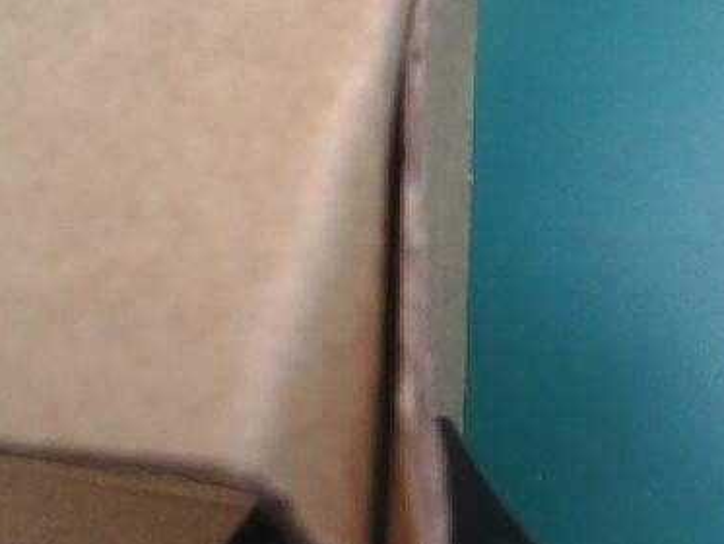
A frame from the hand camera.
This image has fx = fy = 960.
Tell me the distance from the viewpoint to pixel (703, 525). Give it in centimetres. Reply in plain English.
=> Its depth is about 28.9 cm.
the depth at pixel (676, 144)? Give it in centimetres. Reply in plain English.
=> Estimated at 31.4 cm.
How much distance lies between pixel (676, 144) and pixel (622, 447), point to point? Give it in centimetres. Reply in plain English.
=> Estimated: 10.0 cm.
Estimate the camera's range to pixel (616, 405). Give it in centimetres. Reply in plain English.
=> 30.6 cm from the camera.
